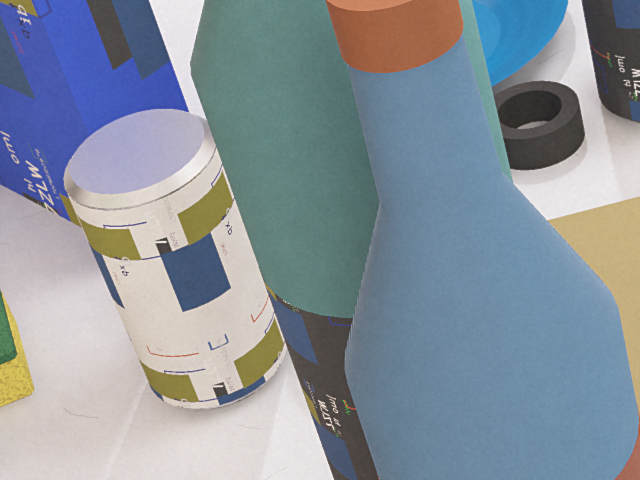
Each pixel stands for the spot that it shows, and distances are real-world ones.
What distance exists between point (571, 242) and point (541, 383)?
0.956ft

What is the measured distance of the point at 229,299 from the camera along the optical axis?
716mm

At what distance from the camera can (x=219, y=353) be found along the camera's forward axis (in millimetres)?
727

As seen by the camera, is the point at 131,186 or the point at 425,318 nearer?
the point at 425,318

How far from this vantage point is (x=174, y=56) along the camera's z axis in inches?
39.36

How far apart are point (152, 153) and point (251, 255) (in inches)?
2.56

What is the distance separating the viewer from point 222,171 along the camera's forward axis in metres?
0.70

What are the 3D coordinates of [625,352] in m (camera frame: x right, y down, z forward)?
(0.082, 0.030, 0.457)

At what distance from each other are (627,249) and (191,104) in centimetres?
33.0

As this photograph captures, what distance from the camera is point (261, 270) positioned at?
0.55 m

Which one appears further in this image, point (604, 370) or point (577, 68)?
point (577, 68)

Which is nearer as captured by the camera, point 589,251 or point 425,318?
point 425,318

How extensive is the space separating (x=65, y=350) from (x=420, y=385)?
403mm

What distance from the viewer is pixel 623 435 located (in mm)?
457

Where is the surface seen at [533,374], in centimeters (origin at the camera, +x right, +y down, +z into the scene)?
(5.4, 3.4, 42.9)

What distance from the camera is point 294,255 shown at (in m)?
0.52

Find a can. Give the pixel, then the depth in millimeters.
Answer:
(176, 258), 694 millimeters

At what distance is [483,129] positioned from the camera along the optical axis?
413 mm
